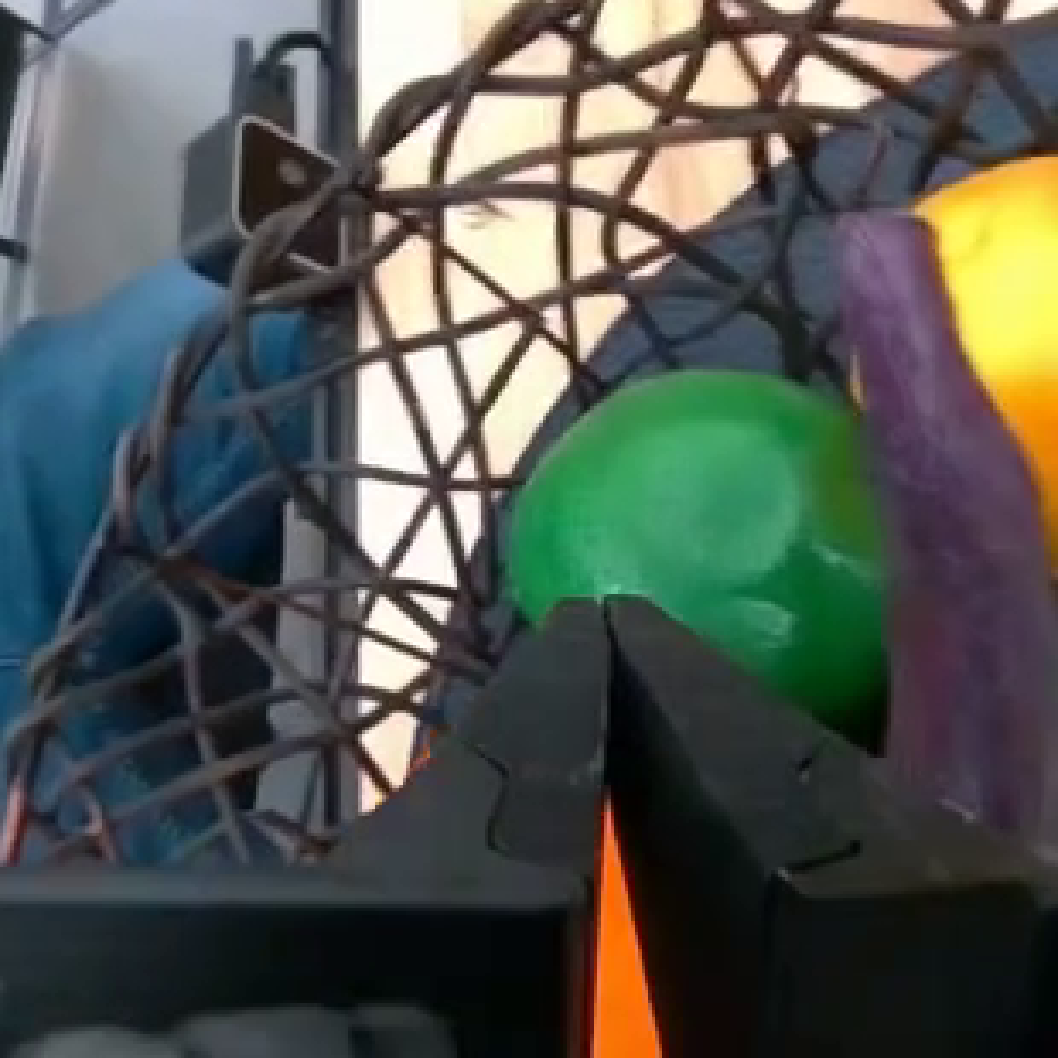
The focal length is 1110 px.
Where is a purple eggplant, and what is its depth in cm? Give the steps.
Pixel: (981, 653)
Edge pixels: (885, 543), (1041, 528)
Span in the image = sqrt((1041 - 885)^2 + (543 - 528)^2) = 157 px
Actual span: about 1.5 cm
Depth = focal length * actual span / span in the image = 1110 * 1.5 / 157 = 10.6 cm
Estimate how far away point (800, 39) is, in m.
0.171
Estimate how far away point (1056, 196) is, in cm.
14.1
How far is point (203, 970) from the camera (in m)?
0.035
